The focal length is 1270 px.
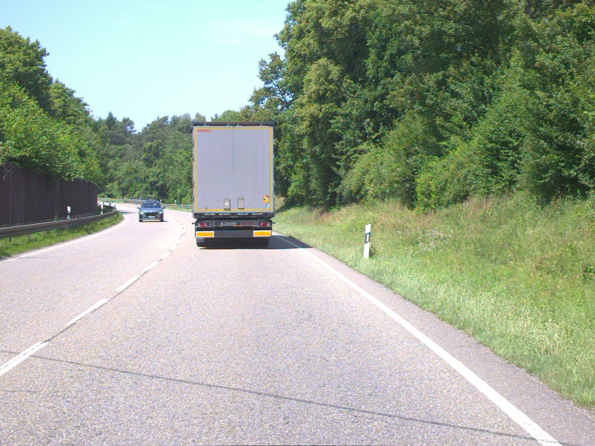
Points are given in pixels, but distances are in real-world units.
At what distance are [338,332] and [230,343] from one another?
1.59m

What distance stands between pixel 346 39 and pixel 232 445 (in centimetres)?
6695

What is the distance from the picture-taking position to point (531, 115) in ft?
125

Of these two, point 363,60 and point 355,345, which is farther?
point 363,60

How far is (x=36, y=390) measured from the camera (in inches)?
405

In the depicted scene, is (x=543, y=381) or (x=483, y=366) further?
(x=483, y=366)

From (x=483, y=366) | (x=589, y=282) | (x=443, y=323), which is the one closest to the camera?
(x=483, y=366)

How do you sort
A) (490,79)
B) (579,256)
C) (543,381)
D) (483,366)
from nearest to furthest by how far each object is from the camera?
(543,381) → (483,366) → (579,256) → (490,79)

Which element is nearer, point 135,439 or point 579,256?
point 135,439

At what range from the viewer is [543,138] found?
3180 centimetres

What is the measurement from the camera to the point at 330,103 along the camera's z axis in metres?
74.3

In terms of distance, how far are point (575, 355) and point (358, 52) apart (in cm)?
6353

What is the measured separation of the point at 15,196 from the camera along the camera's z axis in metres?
50.2

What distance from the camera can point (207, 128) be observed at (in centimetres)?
3843

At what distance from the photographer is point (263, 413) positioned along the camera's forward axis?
9.17m

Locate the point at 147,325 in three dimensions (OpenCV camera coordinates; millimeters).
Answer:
(-1841, 1249, 15672)

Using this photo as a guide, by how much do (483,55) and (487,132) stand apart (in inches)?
375

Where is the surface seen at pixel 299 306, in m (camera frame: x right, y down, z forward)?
(0.03, 1.20, 18.49)

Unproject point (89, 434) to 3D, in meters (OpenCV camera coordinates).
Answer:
(-1.36, 1.38, 8.33)

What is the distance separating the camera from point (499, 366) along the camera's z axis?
1191 cm

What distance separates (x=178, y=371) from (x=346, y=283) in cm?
1247

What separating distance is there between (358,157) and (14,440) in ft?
215

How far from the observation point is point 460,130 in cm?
4854
